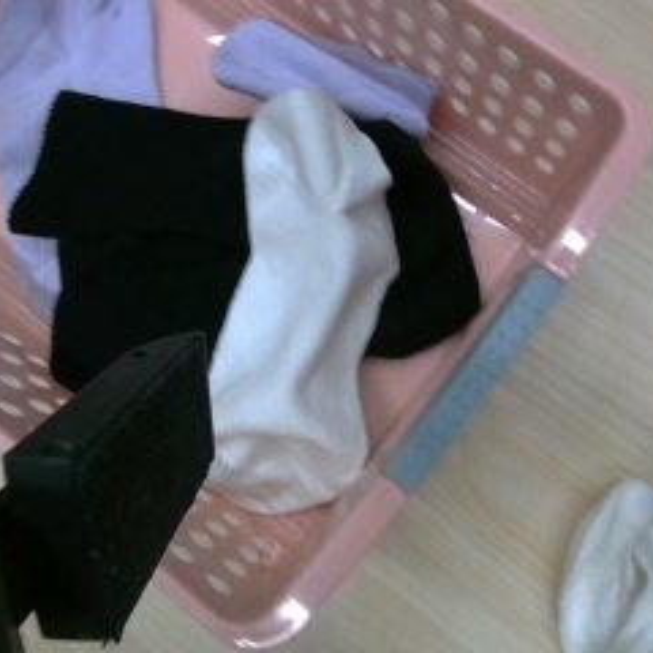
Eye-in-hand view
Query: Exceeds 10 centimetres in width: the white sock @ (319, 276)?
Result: no
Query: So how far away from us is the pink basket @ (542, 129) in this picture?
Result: 22.8 centimetres
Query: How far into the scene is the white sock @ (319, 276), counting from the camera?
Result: 22.3 centimetres
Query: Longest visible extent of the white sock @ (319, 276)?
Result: 16.5 centimetres
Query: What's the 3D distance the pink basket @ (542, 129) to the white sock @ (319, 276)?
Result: 10.3 centimetres
